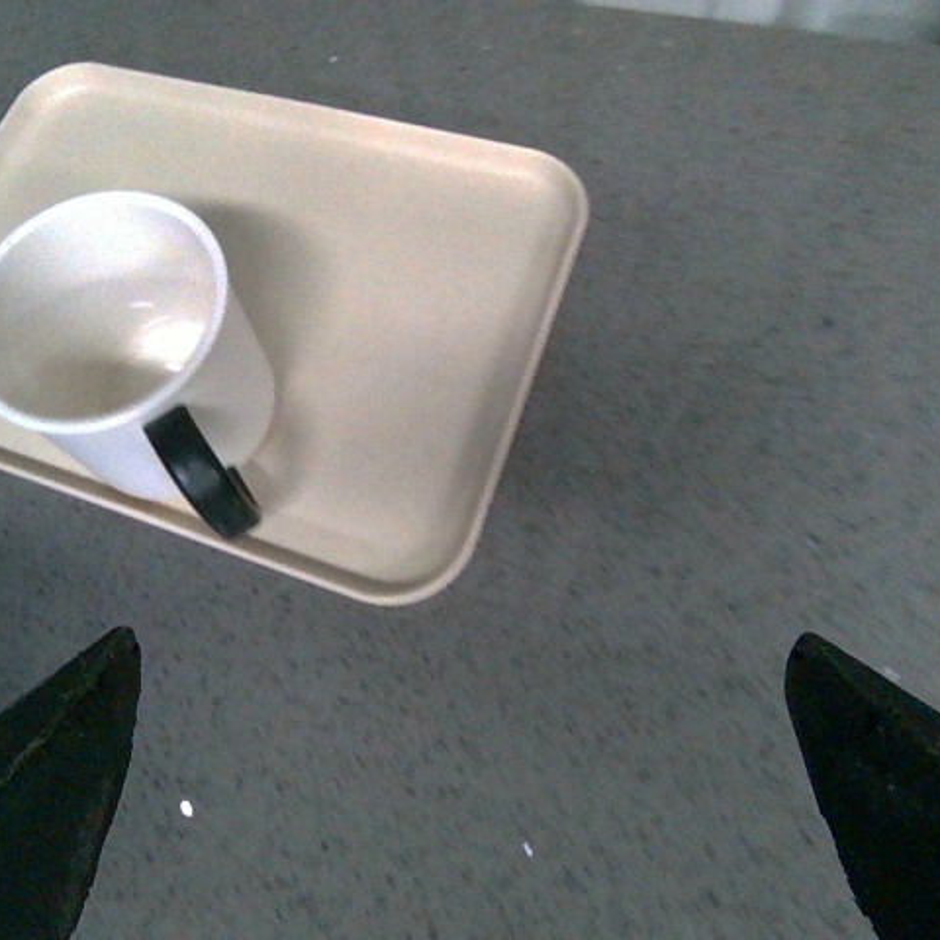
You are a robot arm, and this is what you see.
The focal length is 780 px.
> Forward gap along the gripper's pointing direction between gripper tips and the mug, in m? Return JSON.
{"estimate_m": 0.251}
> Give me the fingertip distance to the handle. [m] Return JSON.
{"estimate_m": 0.174}
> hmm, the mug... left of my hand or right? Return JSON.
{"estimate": "left"}
